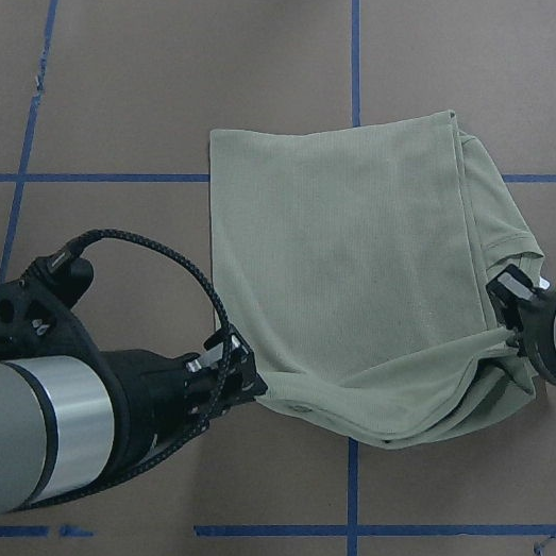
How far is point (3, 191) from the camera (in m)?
0.890
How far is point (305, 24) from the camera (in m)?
0.979
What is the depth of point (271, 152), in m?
0.884
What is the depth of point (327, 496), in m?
0.767
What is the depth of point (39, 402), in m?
0.358
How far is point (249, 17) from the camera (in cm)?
98.1
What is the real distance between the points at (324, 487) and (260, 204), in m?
0.330
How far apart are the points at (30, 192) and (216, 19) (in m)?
0.325
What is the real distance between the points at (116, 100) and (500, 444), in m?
0.624
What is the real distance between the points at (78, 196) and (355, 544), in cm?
51.4
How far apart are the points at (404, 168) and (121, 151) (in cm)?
34.6
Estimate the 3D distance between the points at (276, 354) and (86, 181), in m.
0.324
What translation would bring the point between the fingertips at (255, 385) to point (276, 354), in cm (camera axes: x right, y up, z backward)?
-1.2, -0.1, -21.9
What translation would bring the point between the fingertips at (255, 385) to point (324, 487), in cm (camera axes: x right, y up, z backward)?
4.2, -13.5, -18.6
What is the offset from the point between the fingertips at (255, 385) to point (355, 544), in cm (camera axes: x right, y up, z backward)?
7.4, -18.8, -16.9
